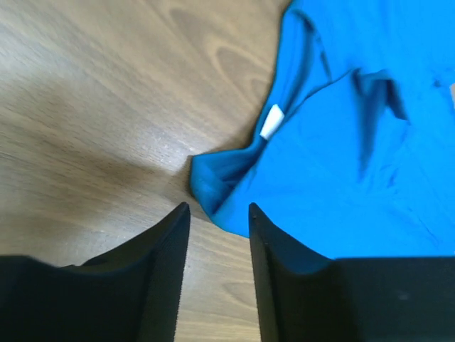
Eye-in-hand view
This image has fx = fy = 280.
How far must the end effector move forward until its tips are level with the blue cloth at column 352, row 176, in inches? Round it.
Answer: The blue cloth at column 352, row 176 is 4 in ahead.
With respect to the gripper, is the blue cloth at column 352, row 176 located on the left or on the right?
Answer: From what I can see, right.
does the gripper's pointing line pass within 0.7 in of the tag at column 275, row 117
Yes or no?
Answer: no
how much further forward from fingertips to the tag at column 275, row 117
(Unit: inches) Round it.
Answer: Still 3 in.
